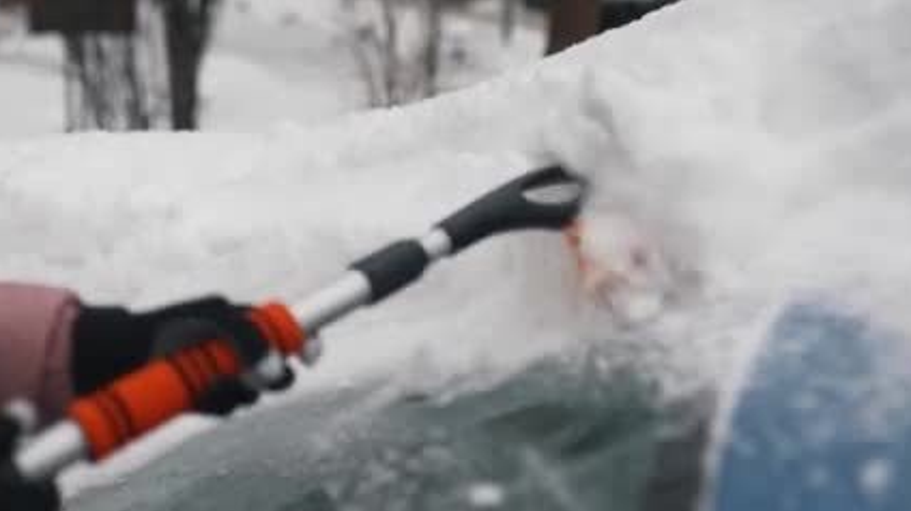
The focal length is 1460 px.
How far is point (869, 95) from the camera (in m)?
1.15
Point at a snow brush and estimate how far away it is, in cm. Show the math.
Pixel: (288, 325)
Edge pixels: (18, 466), (576, 179)
Size in the image = sqrt((576 - 18)**2 + (466 - 179)**2) = 627 px
Physical size ~ 46.4 cm
Distance from the camera = focal length * physical size / size in the image = 1460 * 46.4 / 627 = 108.0 cm
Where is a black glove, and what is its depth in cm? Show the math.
Pixel: (168, 336)
Edge pixels: (71, 340), (291, 370)
Size in the image = sqrt((291 - 71)**2 + (370 - 340)**2) = 222 px
Physical size ~ 16.7 cm
Distance from the camera = focal length * physical size / size in the image = 1460 * 16.7 / 222 = 109.8 cm
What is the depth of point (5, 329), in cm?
109.2
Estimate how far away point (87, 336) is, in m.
1.11
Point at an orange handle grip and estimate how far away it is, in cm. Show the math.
Pixel: (172, 385)
Edge pixels: (84, 432), (297, 320)
Size in the image = sqrt((297 - 84)**2 + (432 - 320)**2) = 241 px
Physical size ~ 16.3 cm
Distance from the camera = focal length * physical size / size in the image = 1460 * 16.3 / 241 = 98.7 cm
